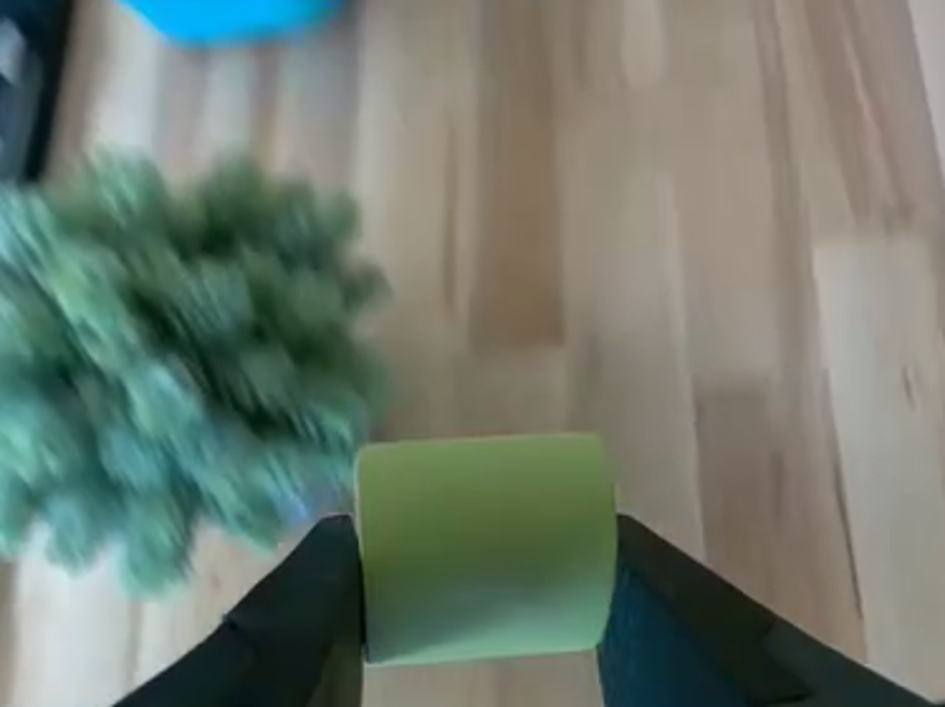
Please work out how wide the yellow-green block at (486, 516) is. 1.1 inches
